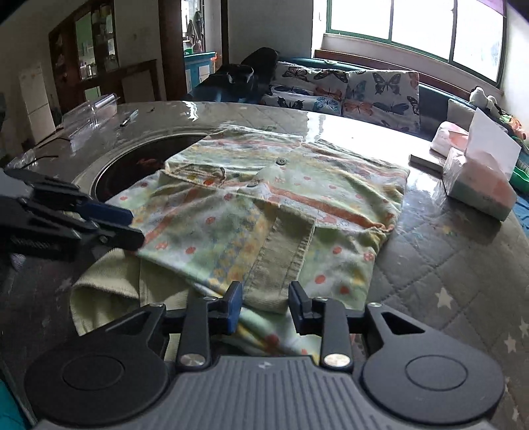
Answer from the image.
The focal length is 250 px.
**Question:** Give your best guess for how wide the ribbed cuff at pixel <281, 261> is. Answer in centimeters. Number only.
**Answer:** 3.6

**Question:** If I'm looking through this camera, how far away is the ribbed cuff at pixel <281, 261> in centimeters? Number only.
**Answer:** 19.6

